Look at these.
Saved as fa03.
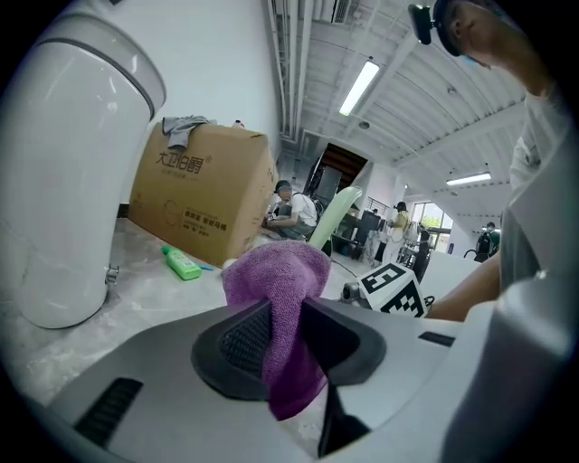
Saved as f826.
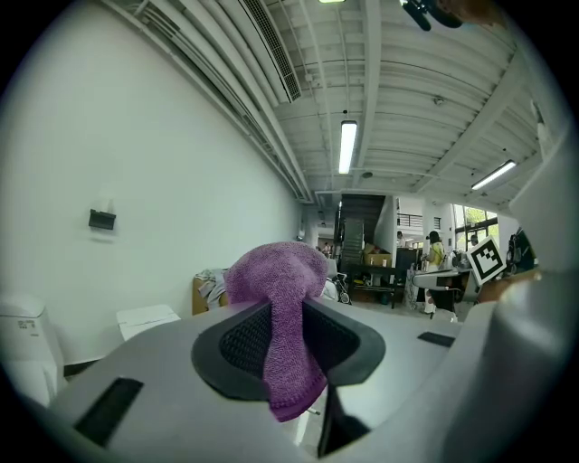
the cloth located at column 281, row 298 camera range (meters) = 0.10
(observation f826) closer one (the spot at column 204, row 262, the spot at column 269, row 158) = spot at column 204, row 262
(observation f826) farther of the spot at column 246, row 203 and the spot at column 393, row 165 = spot at column 393, row 165
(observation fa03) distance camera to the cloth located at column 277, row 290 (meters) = 0.10
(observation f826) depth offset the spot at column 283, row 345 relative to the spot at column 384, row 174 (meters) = -2.38
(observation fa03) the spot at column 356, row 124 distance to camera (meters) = 2.16
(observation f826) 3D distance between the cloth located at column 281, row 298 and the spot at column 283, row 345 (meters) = 0.04
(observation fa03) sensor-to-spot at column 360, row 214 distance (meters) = 3.28
